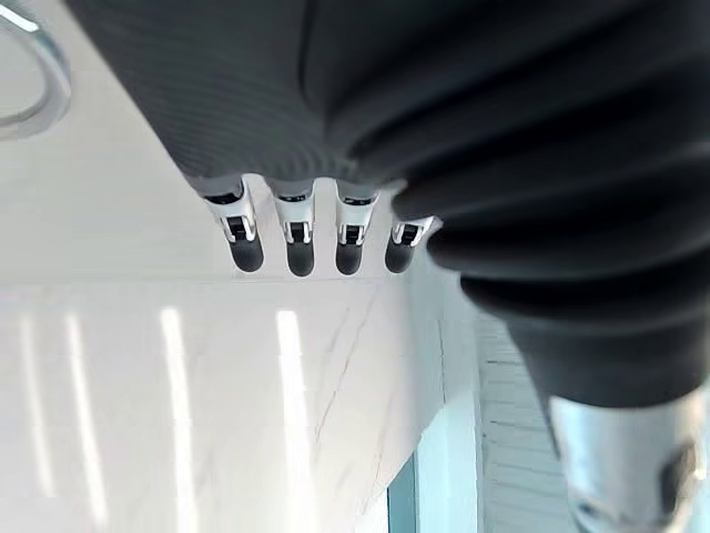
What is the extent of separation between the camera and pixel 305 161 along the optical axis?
2.89 inches

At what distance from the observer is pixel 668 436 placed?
4.45 inches

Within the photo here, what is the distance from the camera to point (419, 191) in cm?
6.7

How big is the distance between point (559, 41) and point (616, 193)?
24mm

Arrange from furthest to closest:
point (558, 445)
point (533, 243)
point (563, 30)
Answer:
point (558, 445), point (533, 243), point (563, 30)

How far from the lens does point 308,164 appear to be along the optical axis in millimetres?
74

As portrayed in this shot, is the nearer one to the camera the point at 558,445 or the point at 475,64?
the point at 475,64

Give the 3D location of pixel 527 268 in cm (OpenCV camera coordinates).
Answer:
(3.1, -0.2, 6.4)

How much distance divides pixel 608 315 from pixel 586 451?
0.312 feet

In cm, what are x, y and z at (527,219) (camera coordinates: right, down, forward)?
(2.9, -1.0, 6.0)

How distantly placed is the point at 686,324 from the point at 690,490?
0.112 m

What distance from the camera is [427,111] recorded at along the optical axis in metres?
0.054

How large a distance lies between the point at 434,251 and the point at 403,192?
0.019 metres

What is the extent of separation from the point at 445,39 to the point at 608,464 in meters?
0.153

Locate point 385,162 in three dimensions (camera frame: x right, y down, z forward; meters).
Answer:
(0.004, -0.022, 0.064)

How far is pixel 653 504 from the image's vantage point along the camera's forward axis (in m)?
0.126

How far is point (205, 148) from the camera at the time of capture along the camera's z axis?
73 mm

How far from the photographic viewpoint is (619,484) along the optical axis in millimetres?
128

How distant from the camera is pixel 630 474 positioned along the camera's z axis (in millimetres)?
124

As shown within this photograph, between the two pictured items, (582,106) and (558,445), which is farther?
(558,445)

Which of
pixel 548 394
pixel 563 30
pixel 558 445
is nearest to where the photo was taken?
pixel 563 30

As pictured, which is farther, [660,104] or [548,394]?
[548,394]

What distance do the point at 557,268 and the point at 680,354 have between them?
0.033 m
